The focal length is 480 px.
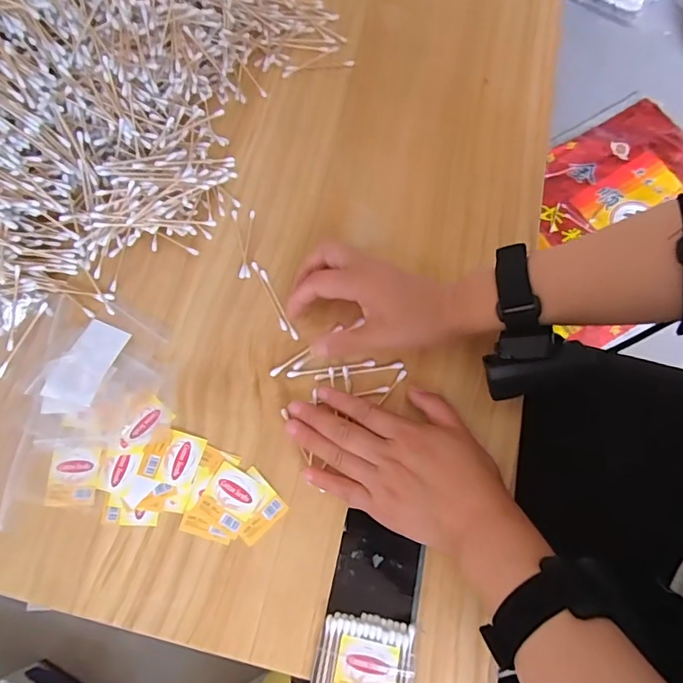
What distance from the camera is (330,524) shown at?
35.6 cm

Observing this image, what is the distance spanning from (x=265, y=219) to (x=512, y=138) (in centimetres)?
25.7

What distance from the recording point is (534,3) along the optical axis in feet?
1.894

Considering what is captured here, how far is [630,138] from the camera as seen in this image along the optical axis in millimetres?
1121

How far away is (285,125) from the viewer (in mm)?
487

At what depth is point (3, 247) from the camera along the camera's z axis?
406 mm

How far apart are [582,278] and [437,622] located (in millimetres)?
249

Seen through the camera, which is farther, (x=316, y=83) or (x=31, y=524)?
(x=316, y=83)

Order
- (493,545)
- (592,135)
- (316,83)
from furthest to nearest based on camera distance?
(592,135), (316,83), (493,545)

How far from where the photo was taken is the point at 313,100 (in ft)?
1.641

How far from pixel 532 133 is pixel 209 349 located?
0.376 metres

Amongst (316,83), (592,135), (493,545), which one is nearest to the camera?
(493,545)

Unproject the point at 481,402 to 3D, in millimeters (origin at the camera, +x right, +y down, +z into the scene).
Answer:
(111, 49, 385)

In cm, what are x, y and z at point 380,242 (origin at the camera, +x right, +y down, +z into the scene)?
(3.6, -9.0, 44.1)

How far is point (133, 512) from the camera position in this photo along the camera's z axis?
1.187 feet

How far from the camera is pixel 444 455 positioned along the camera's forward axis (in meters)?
0.334

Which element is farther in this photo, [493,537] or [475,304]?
[475,304]

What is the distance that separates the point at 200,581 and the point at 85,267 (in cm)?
28.3

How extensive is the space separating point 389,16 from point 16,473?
23.36 inches

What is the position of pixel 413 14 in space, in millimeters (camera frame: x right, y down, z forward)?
(83, -377, 560)

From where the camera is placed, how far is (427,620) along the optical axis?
1.081 ft

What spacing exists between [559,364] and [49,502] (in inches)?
15.26

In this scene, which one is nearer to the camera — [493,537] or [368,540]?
[493,537]
